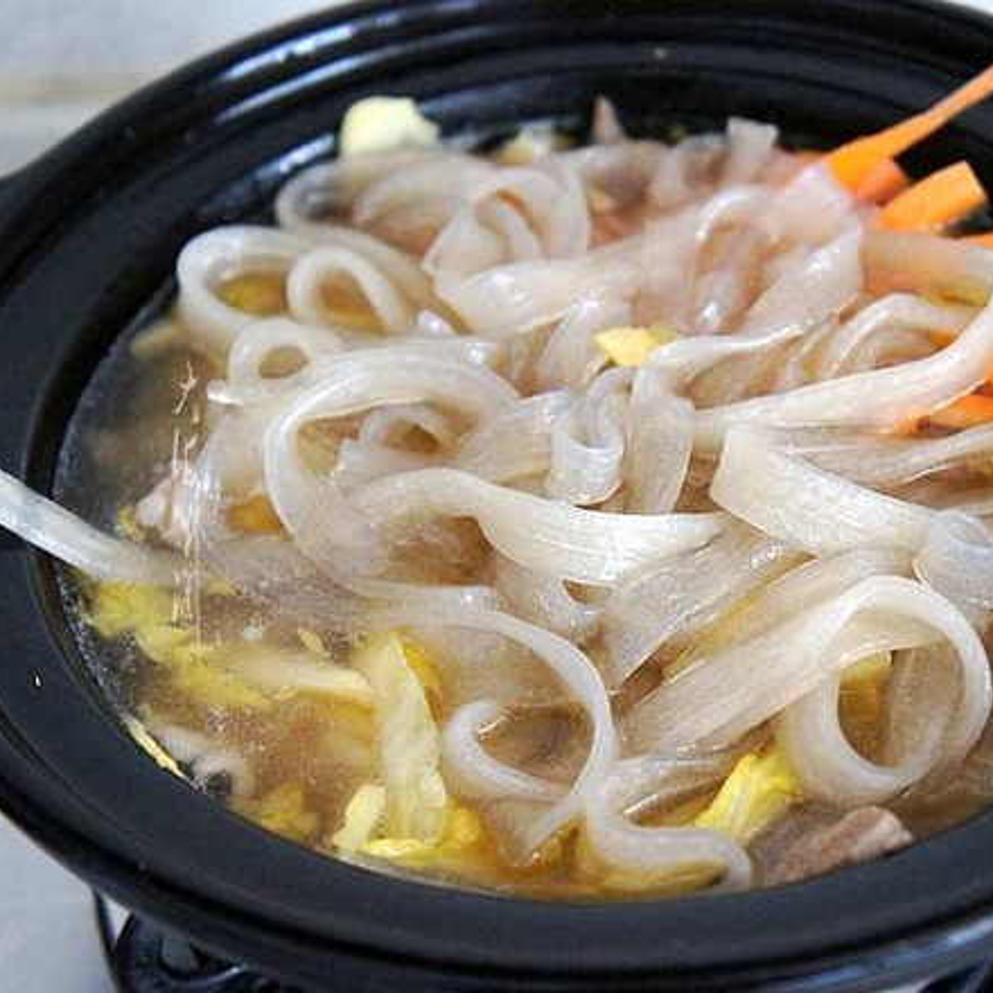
I'm wondering how far the meat piece at pixel (840,845) is from the yellow cabbage piece at pixel (405,743). I need it in mm. Format: JSON
Answer:
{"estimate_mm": 83}
What's the depth to the yellow cabbage piece at pixel (405,743)? I need it in mm. Format: JSON
Answer:
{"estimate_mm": 476}
From where this photo was taken, how far away is the carrot slice at pixel (921,122)? I need it in mm. Format: JSON
Answer:
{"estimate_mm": 571}
Give me the range from the camera to the meat piece at pixel (840,845). I need it in mm. Format: JSON
Answer:
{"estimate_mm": 438}
